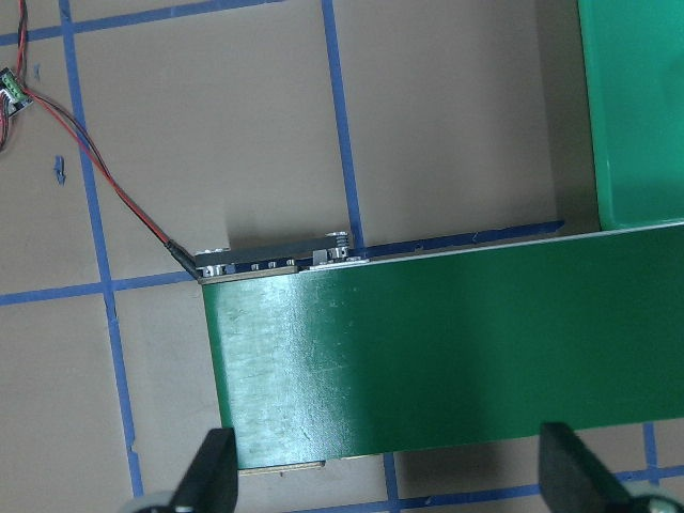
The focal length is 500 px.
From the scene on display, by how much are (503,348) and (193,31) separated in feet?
1.271

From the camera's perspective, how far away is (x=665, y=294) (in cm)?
37.9

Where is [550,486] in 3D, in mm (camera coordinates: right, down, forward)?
(57, 63, 136)

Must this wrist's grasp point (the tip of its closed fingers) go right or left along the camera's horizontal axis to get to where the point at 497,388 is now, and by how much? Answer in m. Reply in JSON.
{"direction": "right", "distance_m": 0.106}

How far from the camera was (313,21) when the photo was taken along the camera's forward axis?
0.449m

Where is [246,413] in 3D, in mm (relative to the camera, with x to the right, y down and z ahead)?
(-78, 123, 393)

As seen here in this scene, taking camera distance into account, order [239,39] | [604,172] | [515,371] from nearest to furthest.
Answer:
[515,371] → [604,172] → [239,39]

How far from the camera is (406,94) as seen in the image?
0.450m

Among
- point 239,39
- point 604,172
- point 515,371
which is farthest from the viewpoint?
point 239,39

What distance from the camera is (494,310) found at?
0.382 metres

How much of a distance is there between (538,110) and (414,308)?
0.219 m

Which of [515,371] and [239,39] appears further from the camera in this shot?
[239,39]

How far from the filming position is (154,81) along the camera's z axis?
0.456 metres

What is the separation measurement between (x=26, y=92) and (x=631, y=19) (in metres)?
0.552

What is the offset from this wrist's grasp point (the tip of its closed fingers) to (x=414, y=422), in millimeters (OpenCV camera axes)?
(42, 71, 229)

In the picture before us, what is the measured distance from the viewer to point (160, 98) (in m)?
0.457

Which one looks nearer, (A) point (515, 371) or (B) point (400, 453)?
(A) point (515, 371)

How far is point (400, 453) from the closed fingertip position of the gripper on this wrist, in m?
0.330

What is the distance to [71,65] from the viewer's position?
1.502ft

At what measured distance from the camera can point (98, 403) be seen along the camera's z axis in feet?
1.547

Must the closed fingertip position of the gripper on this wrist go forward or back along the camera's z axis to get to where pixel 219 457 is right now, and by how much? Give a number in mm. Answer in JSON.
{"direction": "back", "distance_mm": 33}

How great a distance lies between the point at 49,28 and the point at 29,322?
0.276m

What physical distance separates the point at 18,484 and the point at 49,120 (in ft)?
1.152

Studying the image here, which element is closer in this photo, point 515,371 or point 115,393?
point 515,371

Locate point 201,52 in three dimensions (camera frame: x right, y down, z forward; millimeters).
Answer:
(-131, -188, 454)

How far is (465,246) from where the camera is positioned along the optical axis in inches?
17.86

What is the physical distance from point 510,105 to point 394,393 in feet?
0.900
